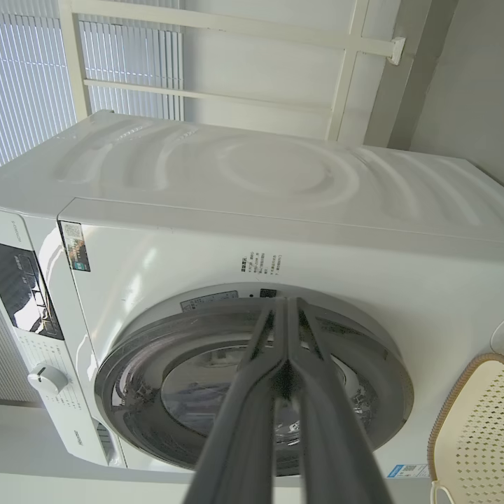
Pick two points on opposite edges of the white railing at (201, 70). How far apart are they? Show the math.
Real span ~ 81.8 cm
Edge pixels: (68, 70), (352, 70)
Span in pixels = 352 - 68 = 284 px
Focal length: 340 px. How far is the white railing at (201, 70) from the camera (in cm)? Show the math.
Distance from the camera = focal length * real span / span in pixels = 340 * 81.8 / 284 = 97.9 cm
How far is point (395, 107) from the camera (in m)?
0.998
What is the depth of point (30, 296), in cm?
43.6
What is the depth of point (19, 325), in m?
0.466
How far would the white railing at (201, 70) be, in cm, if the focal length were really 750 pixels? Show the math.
Distance from the camera = focal length * real span / span in pixels = 750 * 81.8 / 284 = 216.0 cm
